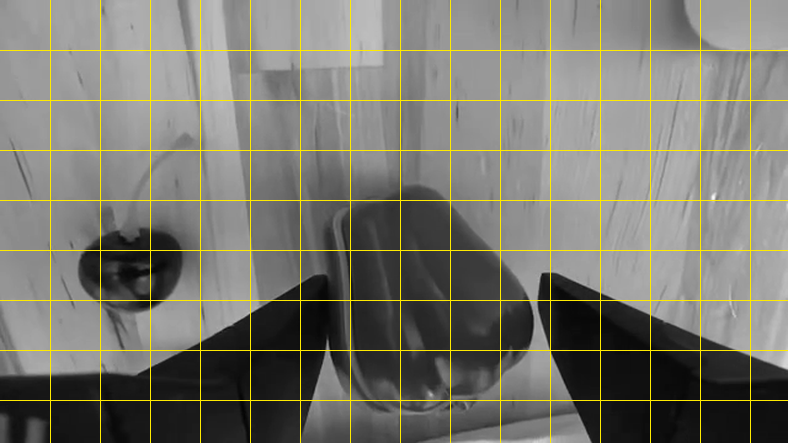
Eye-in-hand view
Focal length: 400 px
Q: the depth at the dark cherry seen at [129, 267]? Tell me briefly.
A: The z-distance from the camera to the dark cherry seen at [129, 267] is 4.3 in.
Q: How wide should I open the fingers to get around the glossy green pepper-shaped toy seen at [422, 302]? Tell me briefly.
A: The breadth of the glossy green pepper-shaped toy seen at [422, 302] is about 1.9 in.
